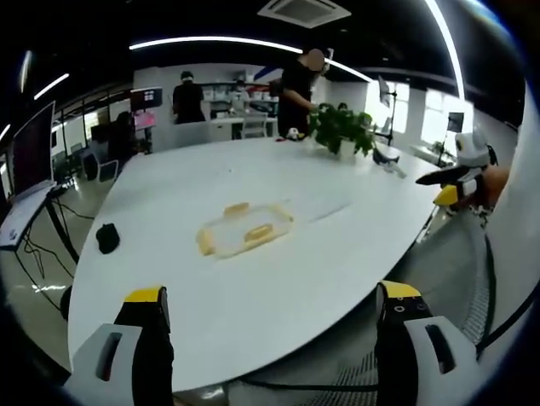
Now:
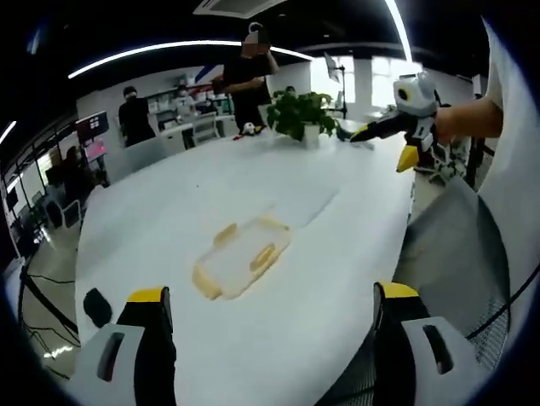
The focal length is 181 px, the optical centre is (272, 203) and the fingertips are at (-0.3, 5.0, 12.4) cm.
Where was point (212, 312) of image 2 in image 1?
[203, 266]
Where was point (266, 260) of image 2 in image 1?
[261, 236]
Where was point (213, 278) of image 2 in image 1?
[213, 240]
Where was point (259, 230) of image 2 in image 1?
[267, 214]
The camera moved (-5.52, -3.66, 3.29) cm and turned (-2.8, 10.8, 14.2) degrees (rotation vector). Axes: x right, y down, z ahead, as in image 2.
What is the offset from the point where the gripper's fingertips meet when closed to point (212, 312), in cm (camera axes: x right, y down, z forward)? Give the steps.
Match in image 1: (203, 266)
Lens distortion: too large to triangulate
Estimated depth ~ 22.1 cm
Right of the camera ~ -8.9 cm
Down from the camera ~ 16.0 cm
Offset = (right, down, depth) - fingertips = (-8.9, 16.0, 22.1) - (-0.3, 5.0, 12.4) = (-8.6, 11.0, 9.7) cm
If I closed now, would that point be between the fingertips? no
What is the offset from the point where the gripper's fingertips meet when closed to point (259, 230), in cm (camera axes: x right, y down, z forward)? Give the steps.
Match in image 1: (267, 214)
Lens distortion: small
With the camera's turn undone = (267, 214) rotated by (2.8, -10.8, -14.2) degrees = (235, 211)
Shift in x = 235 - 259 = -24 px
Pixels from centre = 235 - 272 = -37 px
Depth = (focal length * move right - pixels from centre * move ahead) / shift = (181 * (-5.52) - (-37) * 3.29) / (-24) = (-999.12 - (-121.73)) / (-24) = -877.39 / (-24) = 36.6 cm
Right of the camera = (x - centre x) * depth / focal length = (259 - 272) * 36.6 / 181 = -2.6 cm
Down from the camera = (y - centre y) * depth / focal length = (230 - 203) * 36.6 / 181 = 5.5 cm
Offset = (right, down, depth) - fingertips = (-2.6, 5.5, 36.6) - (-0.3, 5.0, 12.4) = (-2.3, 0.5, 24.2) cm
If I closed now, would that point be between the fingertips? no
